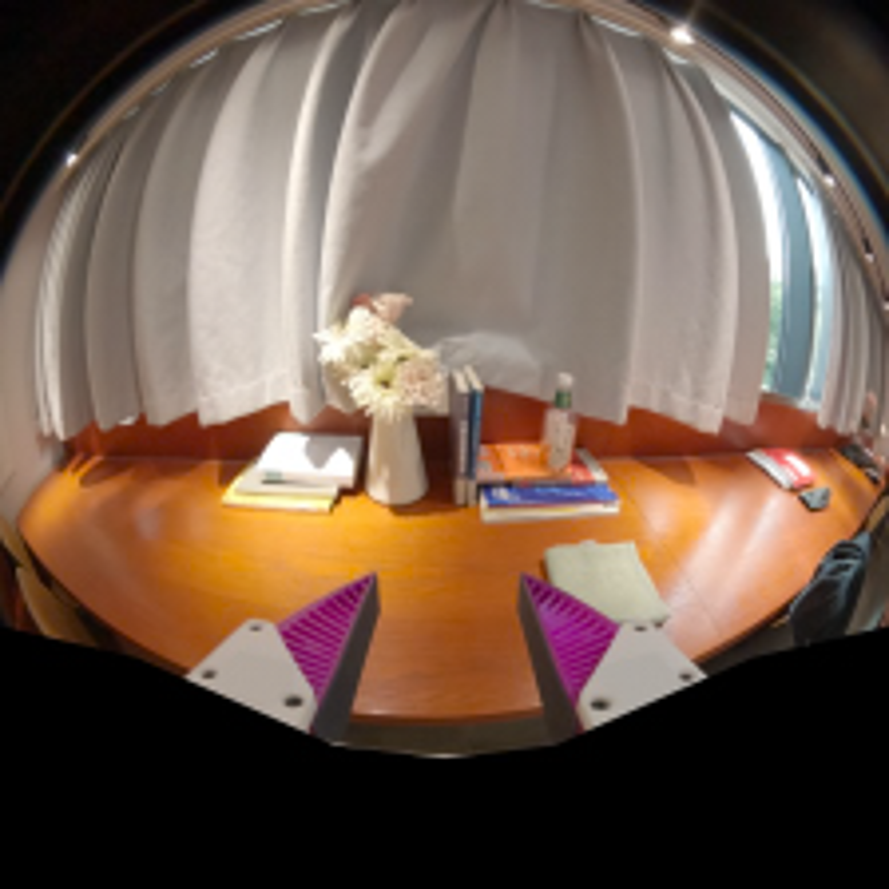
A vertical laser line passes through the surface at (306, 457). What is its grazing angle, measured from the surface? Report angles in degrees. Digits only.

82

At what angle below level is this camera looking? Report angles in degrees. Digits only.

28

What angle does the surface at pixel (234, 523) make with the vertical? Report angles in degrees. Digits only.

90

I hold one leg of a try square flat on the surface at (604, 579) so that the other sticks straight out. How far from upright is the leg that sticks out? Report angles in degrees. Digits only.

2

